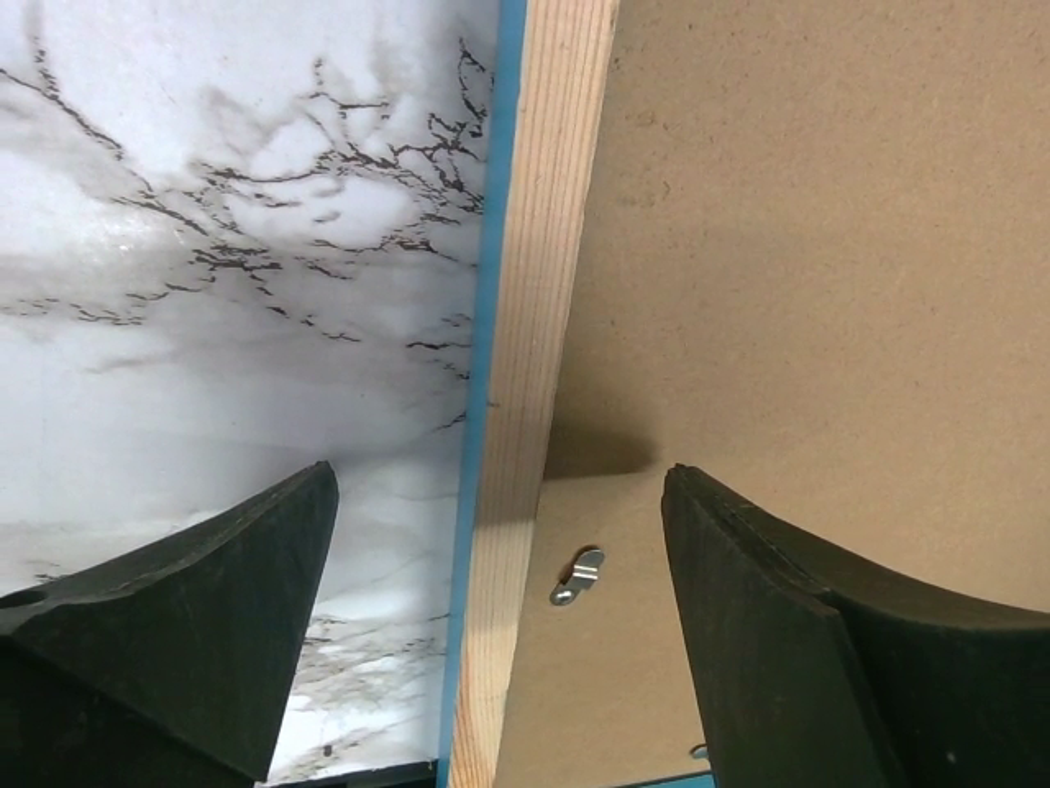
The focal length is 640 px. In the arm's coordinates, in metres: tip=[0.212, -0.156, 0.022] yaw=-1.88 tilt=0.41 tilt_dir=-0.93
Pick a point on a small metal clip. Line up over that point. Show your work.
Small metal clip: at (581, 575)
Going straight down, the gripper lands at: (501, 482)
Offset right in the picture ≈ 0.025 m
Offset up in the picture ≈ -0.045 m
Picture right, in the arm's axes = (cos(yaw), sin(yaw)) = (cos(-1.88), sin(-1.88)) = (-0.304, -0.953)
Picture up, in the arm's axes = (-sin(yaw), cos(yaw)) = (0.953, -0.304)
Move = offset right * picture right + offset up * picture up = 0.025 * (-0.304, -0.953) + (-0.045) * (0.953, -0.304) = (-0.050, -0.010) m
Target = tip + move = (0.212, -0.156) + (-0.050, -0.010) = (0.162, -0.166) m
Distance to move = sqrt((-0.050)^2 + (-0.010)^2) = 0.051 m
Already lined up (within 0.02 m)? 0.051 >= 0.02, so no
